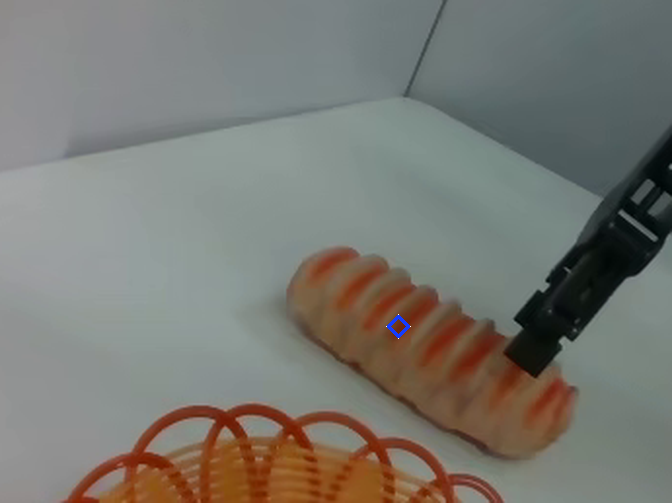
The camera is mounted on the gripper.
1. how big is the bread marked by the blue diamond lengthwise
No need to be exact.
0.14 meters.
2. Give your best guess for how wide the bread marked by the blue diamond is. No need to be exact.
0.05 meters.
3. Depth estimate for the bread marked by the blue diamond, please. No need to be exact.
0.52 meters.
